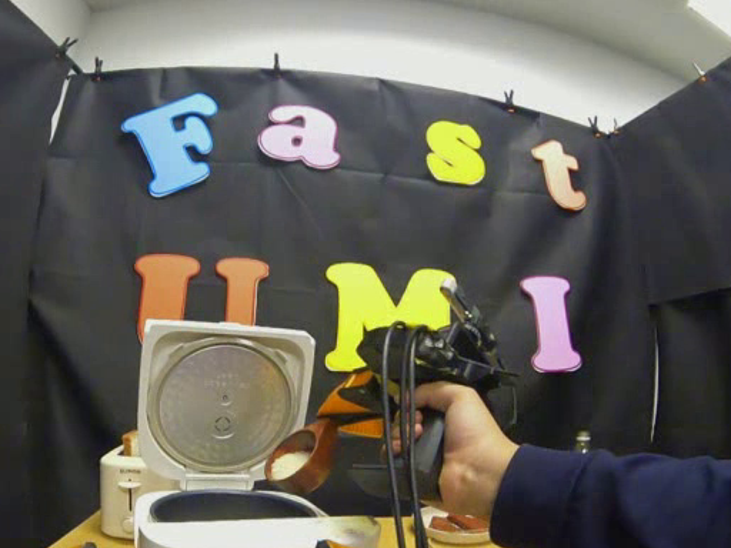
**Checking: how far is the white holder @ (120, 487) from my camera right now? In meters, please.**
~0.538 meters

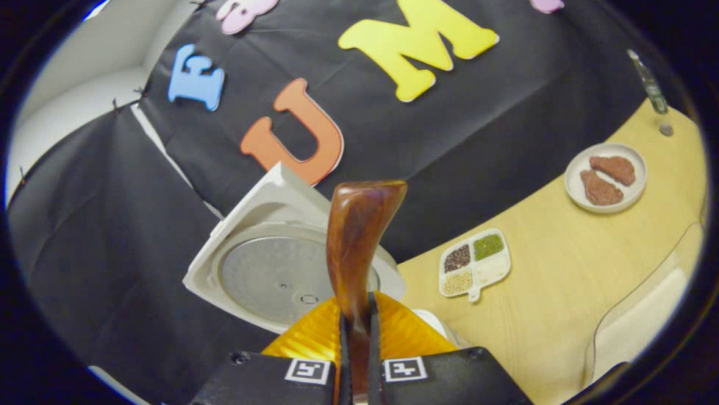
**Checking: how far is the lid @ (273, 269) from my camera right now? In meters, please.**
~0.194 meters

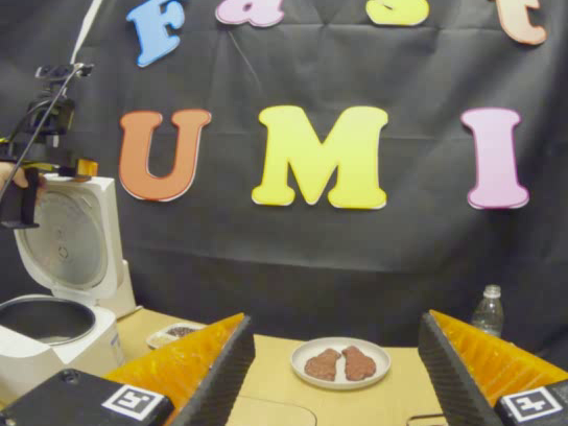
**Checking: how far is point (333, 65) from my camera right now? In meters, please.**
~0.837 meters

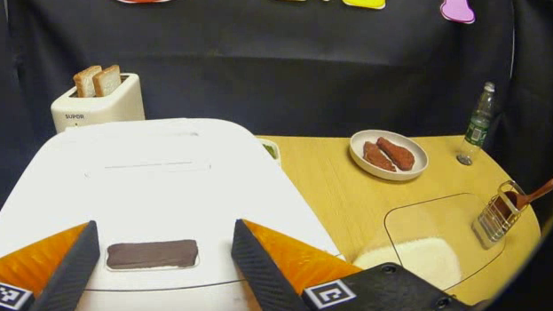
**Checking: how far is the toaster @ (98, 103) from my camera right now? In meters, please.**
~0.380 meters

